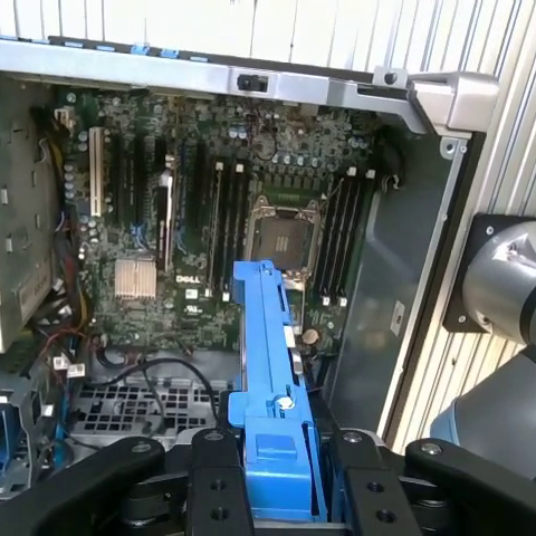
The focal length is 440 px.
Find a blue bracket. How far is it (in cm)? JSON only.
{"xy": [273, 412], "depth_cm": 14.2}
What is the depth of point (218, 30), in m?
0.416
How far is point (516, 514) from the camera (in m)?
0.092
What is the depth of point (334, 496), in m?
0.107
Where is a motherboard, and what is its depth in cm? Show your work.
Pixel: (185, 184)
Endpoints: (71, 211), (361, 237)
Apparent size = sqrt((361 - 71)^2 + (237 - 211)^2) = 291 px
Physical size: about 31.2 cm
Distance from the camera = focal length * physical size / apparent size = 440 * 31.2 / 291 = 47.2 cm
